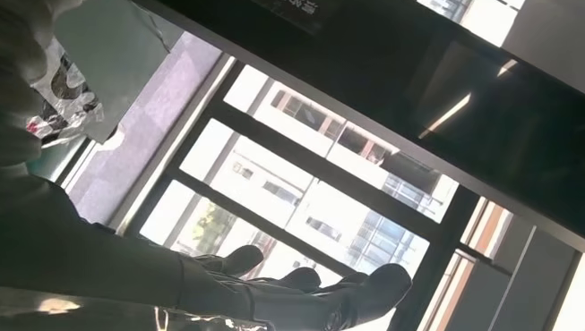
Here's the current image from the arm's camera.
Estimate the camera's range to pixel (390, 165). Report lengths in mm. 2746 mm
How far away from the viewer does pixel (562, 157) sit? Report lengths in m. 0.383 m
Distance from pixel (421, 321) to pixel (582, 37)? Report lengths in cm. 214.0 cm
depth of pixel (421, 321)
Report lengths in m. 2.461 m
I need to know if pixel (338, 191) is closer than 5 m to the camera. Yes
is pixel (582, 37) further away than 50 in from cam Yes
